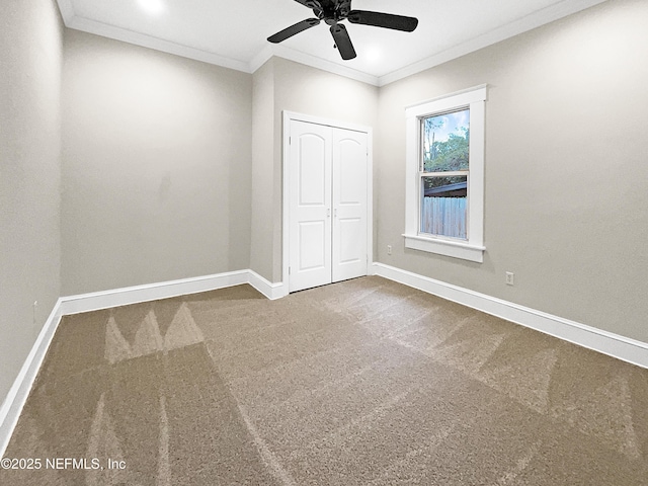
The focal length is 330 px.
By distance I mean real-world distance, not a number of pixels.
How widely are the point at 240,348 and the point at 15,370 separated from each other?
4.32 feet

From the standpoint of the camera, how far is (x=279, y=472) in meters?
1.44

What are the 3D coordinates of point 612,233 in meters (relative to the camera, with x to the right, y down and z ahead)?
(2.26, -0.08, 2.56)

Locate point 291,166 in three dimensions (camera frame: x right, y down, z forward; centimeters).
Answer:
(-39, -91, 388)

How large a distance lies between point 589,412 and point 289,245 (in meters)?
2.99

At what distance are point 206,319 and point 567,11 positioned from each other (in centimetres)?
418

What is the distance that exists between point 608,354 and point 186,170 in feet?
14.4

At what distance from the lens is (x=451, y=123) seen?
3.81m

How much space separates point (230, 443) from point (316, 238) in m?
2.80

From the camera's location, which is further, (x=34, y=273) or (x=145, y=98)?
(x=145, y=98)

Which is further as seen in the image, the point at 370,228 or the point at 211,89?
the point at 370,228

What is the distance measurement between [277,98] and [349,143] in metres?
1.13

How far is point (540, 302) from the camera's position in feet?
9.87

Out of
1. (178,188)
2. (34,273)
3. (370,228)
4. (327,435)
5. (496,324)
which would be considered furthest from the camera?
(370,228)

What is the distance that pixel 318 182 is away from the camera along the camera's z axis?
4.12 meters

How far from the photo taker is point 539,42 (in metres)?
2.92

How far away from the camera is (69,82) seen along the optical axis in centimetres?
310

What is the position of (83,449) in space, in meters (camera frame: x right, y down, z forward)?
(-1.14, 0.98, 1.55)

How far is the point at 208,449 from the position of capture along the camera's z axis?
1.57 m

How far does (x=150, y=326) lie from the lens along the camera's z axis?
298cm

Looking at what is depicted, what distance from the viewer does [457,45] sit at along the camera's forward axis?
3549 millimetres

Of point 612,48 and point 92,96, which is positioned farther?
point 92,96

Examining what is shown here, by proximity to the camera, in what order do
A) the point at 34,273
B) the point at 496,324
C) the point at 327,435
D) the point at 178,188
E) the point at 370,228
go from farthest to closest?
the point at 370,228
the point at 178,188
the point at 496,324
the point at 34,273
the point at 327,435
